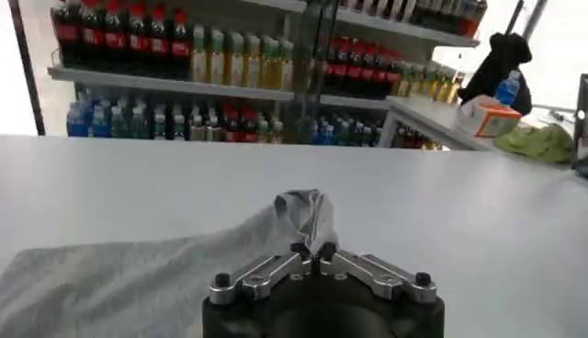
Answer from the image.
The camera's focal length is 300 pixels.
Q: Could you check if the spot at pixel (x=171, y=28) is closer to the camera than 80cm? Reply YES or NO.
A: NO
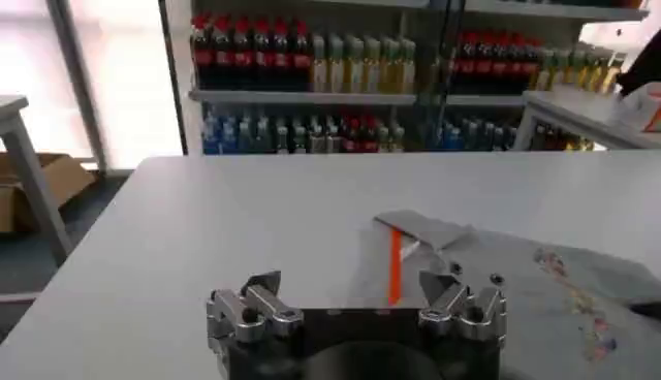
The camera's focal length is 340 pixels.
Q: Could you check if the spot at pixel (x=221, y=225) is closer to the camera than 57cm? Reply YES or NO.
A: YES
